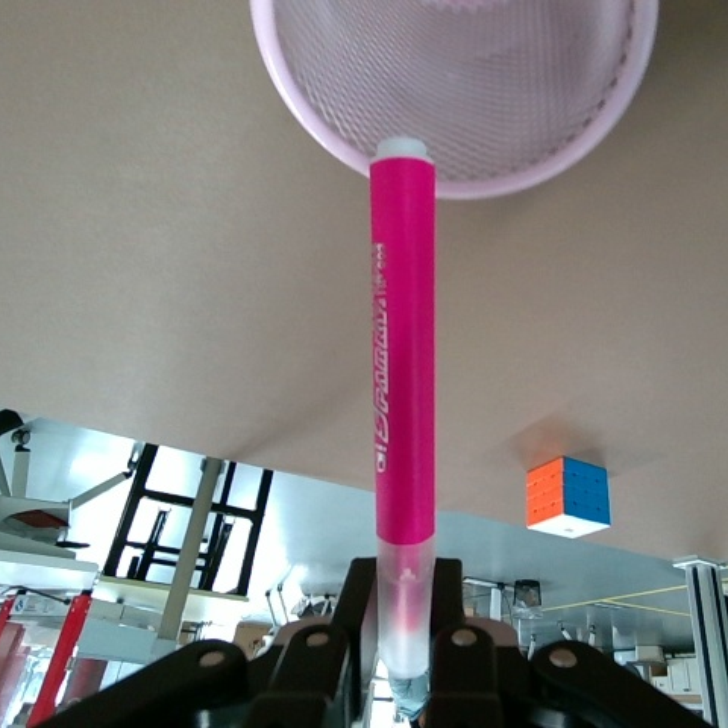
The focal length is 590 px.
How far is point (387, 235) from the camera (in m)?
0.12
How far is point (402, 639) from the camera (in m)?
0.15
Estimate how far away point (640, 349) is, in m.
0.41
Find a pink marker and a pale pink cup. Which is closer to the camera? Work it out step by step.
Pink marker: at (405, 349), depth ≈ 13.0 cm
Pale pink cup: at (452, 90), depth ≈ 18.8 cm
Compare the depths: 13.0 < 18.8
Answer: pink marker
